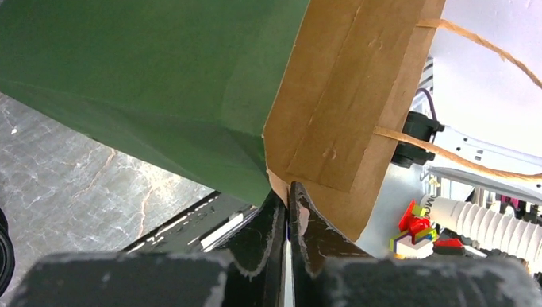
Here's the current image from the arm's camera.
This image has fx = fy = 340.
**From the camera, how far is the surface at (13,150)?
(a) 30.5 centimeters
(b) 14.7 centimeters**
a

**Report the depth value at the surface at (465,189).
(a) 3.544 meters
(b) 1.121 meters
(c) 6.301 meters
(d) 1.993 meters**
b

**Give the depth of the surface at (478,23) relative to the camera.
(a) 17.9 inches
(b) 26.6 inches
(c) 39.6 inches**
b

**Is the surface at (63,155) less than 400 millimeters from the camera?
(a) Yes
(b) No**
a

